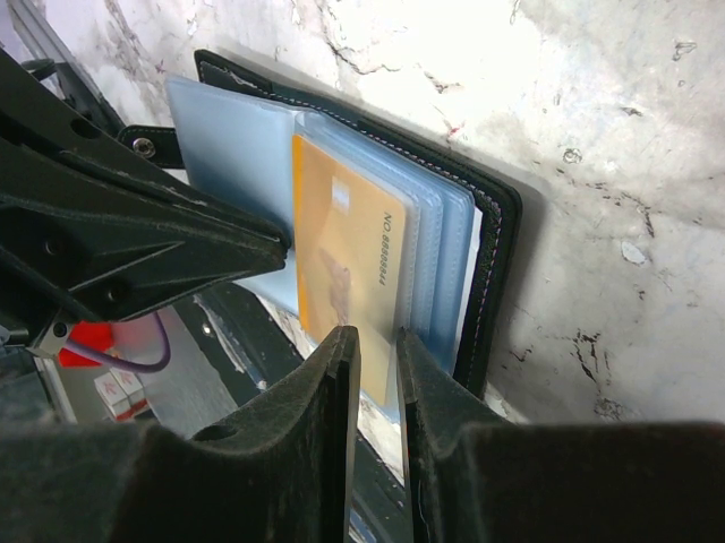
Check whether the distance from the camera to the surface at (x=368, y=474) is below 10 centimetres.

no

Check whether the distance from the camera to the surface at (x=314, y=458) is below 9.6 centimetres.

yes

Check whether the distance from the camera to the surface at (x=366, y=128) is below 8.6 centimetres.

no

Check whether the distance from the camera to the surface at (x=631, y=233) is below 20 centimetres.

yes

